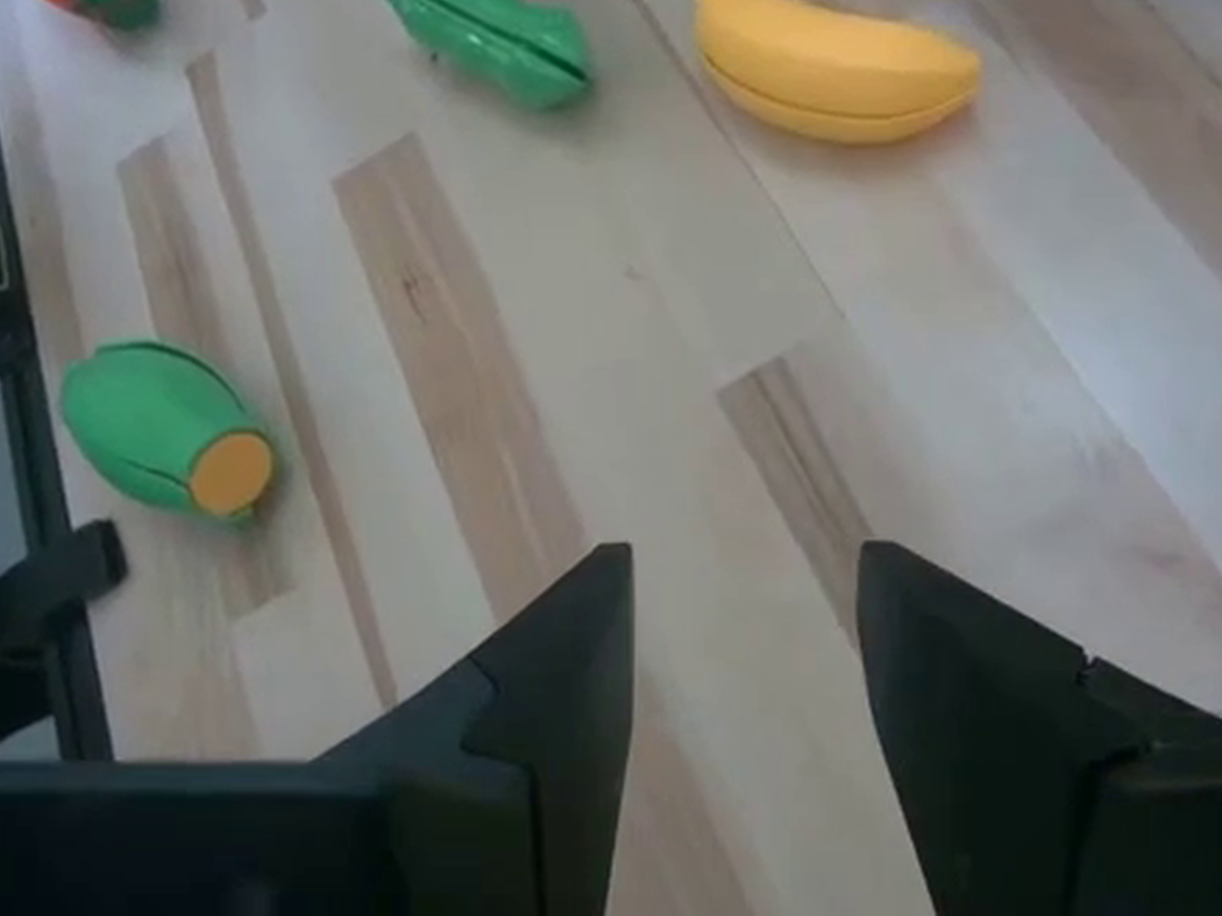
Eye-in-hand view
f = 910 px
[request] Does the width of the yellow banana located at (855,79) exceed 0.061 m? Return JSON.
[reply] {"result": false}
